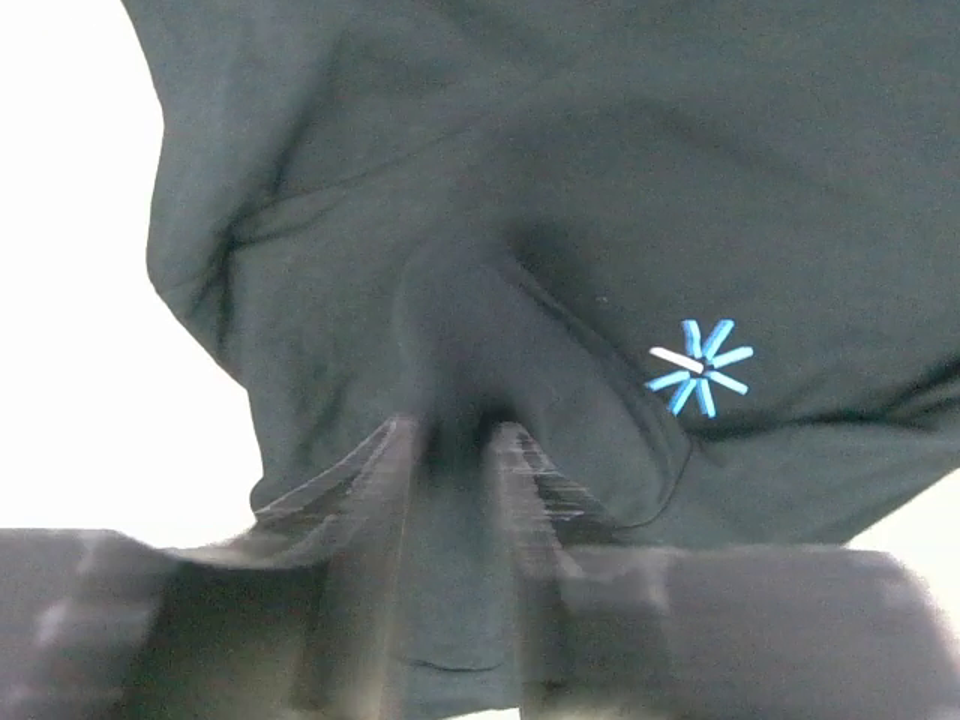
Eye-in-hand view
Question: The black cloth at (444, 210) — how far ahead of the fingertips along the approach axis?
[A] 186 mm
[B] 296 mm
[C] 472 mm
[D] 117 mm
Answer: [D] 117 mm

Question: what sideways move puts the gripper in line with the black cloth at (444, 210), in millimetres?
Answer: 9 mm to the left

